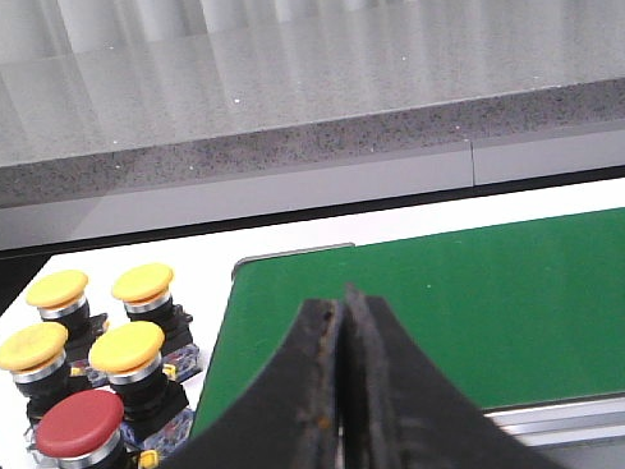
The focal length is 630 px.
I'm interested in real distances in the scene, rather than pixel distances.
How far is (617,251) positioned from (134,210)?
0.44 metres

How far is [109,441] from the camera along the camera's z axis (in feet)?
0.96

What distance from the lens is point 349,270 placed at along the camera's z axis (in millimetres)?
373

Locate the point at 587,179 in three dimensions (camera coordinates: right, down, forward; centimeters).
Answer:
(25.5, -5.1, 57.1)

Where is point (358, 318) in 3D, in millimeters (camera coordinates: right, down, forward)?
(8, 15, 110)

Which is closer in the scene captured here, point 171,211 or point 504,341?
point 504,341

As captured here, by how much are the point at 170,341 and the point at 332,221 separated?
0.725ft

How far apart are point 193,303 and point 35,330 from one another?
0.492ft

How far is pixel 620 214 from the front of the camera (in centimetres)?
37.1

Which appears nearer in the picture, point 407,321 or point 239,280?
point 407,321

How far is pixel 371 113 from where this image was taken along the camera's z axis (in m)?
0.54

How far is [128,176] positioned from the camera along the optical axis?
0.59 meters

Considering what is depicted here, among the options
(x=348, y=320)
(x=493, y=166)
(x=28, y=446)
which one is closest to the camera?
(x=348, y=320)

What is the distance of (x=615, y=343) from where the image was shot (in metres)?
0.28

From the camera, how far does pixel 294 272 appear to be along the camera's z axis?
38.2 cm

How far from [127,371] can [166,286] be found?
72 mm

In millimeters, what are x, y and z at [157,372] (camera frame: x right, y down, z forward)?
(-83, 74, 349)

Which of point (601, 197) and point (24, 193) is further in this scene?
point (24, 193)

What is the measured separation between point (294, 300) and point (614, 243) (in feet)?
0.59

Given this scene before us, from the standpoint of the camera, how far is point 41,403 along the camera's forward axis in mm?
363

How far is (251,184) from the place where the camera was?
23.32 inches

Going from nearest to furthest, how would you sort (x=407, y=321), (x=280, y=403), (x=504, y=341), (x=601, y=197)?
(x=280, y=403) → (x=504, y=341) → (x=407, y=321) → (x=601, y=197)

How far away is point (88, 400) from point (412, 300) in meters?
0.17
